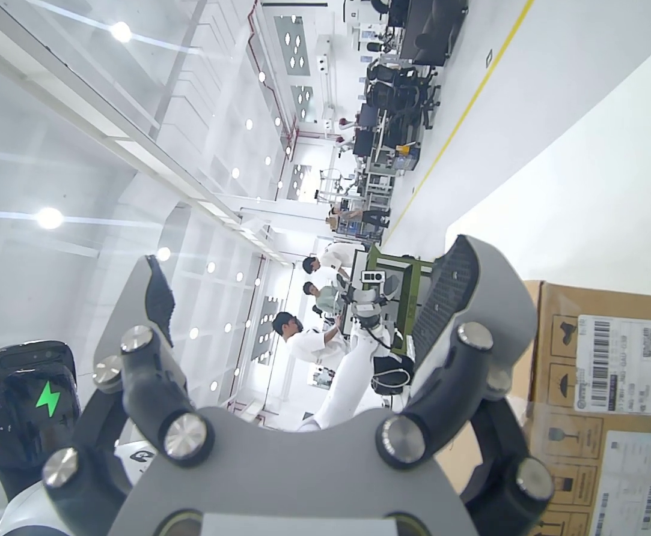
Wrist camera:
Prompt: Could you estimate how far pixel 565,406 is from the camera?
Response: 26.7 centimeters

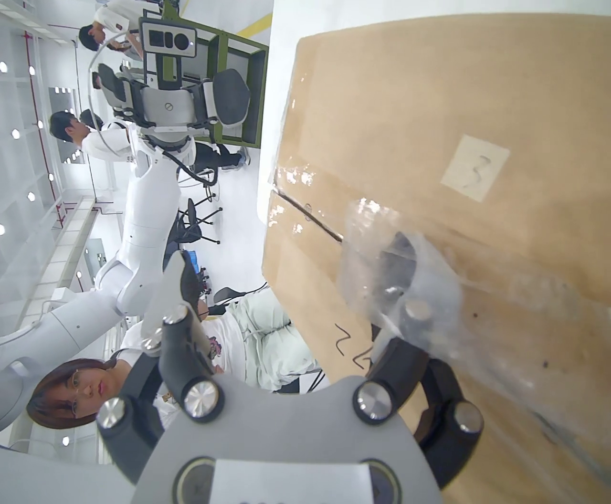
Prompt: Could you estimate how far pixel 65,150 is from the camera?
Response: 486.2 centimeters

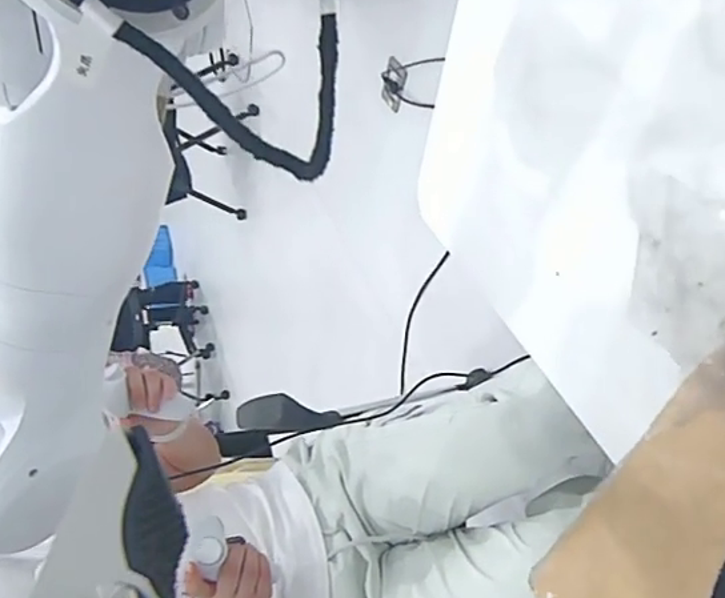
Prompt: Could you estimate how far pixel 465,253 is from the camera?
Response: 50.6 centimeters

